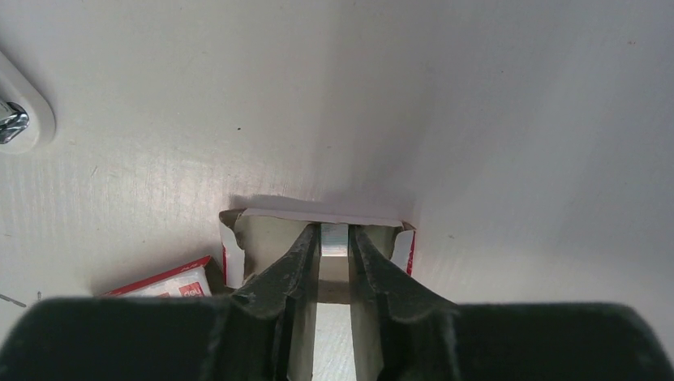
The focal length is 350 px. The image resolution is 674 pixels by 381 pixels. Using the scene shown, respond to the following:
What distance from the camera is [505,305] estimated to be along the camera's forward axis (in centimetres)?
3.4

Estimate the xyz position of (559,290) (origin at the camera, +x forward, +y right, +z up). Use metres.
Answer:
(0.159, 0.103, -0.046)

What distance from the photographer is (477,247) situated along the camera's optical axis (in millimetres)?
152

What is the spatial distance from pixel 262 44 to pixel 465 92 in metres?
0.076

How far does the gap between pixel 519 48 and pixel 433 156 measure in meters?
0.048

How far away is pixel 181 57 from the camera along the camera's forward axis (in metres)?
0.126

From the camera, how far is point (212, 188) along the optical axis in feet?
0.472

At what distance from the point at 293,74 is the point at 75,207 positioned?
11.0 centimetres

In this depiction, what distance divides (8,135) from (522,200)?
0.658 ft

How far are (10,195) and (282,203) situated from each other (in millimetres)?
116

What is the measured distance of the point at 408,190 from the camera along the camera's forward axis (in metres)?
0.142

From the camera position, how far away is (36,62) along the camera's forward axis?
0.127 metres

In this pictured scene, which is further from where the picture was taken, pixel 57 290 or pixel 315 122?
pixel 57 290

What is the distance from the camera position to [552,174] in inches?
5.46

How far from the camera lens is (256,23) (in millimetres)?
121

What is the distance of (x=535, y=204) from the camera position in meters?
0.144

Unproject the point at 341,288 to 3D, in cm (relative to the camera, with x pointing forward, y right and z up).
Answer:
(15.7, 0.2, -4.4)

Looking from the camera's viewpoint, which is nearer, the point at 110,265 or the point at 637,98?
the point at 637,98

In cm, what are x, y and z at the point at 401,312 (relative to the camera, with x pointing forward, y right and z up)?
(6.3, 1.2, -2.2)

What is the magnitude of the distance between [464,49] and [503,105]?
26 mm
